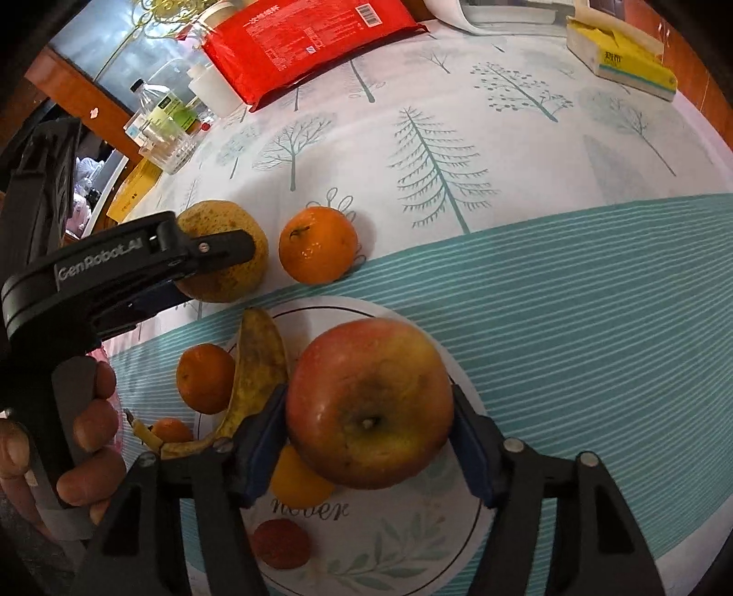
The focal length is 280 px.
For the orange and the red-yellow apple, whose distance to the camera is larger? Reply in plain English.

That would be the orange.

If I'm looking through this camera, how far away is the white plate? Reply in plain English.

The camera is 106 millimeters from the white plate.

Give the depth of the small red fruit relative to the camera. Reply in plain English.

Approximately 104 millimeters.

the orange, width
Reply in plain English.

About 44 millimeters across.

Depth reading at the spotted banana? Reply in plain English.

I'd say 132 millimeters.

